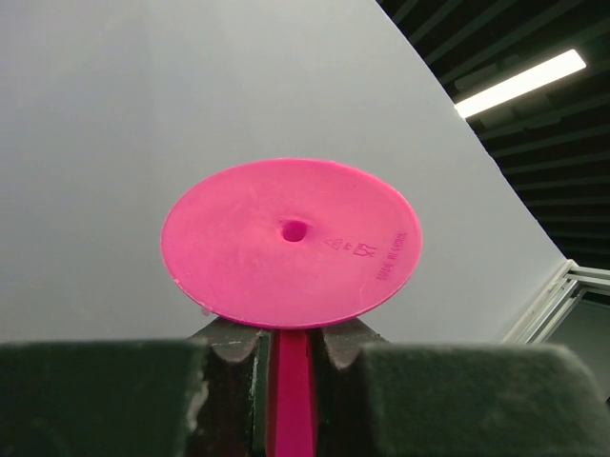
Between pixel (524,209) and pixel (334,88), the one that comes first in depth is pixel (334,88).
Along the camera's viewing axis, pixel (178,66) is 50 cm out.
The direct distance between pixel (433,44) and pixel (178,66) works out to 217 cm.
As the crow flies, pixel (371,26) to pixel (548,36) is 166 cm.
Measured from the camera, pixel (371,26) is 55 cm away.
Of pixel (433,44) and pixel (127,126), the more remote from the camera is pixel (433,44).
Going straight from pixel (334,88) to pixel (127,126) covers 29 cm.
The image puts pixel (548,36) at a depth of 170 cm.
